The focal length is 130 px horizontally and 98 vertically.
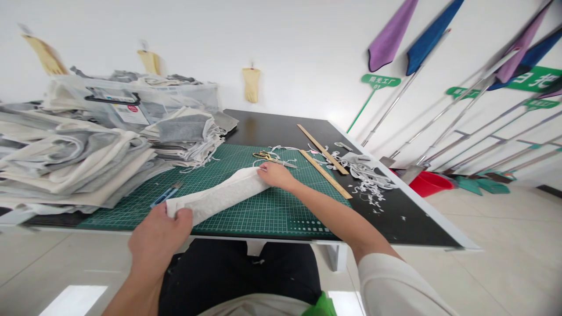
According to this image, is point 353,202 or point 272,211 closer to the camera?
point 272,211

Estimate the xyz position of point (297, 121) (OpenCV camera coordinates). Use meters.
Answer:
(0.170, -0.418, 1.208)

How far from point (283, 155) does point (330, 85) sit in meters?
1.042

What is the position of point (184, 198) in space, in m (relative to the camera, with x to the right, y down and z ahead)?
(-0.209, 0.123, 0.301)

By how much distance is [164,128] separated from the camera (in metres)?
0.391

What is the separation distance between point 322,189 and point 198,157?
1.511 ft

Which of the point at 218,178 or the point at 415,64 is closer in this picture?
the point at 218,178

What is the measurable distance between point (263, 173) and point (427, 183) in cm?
215.1

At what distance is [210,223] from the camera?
0.983ft

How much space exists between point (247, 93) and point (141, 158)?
3.369ft

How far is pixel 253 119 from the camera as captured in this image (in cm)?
132.7

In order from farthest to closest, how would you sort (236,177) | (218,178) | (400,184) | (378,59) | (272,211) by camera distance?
(378,59) → (400,184) → (218,178) → (236,177) → (272,211)

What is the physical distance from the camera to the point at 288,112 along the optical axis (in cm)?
135.1

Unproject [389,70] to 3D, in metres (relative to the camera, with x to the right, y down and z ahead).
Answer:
(0.820, -0.846, 0.991)

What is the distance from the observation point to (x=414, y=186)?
1559 millimetres

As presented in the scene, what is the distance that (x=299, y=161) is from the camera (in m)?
0.575

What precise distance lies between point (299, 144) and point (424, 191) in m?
1.765

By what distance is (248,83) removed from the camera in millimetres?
1068

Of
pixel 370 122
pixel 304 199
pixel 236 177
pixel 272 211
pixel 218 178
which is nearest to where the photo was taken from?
pixel 304 199

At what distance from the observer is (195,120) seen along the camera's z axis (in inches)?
18.04

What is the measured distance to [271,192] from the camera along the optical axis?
0.399m

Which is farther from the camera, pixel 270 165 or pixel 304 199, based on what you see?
pixel 270 165

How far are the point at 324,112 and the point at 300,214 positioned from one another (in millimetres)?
1296
